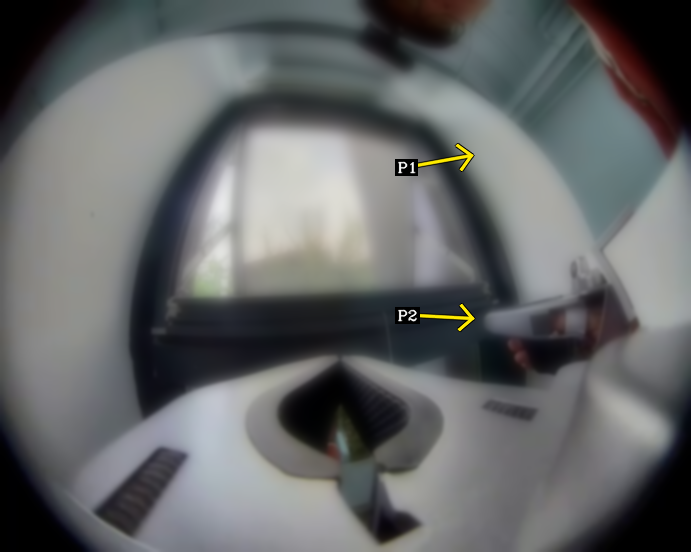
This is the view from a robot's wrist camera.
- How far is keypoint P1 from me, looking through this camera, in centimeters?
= 38
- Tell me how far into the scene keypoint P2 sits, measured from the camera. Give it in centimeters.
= 30
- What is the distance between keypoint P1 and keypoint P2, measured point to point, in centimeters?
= 51
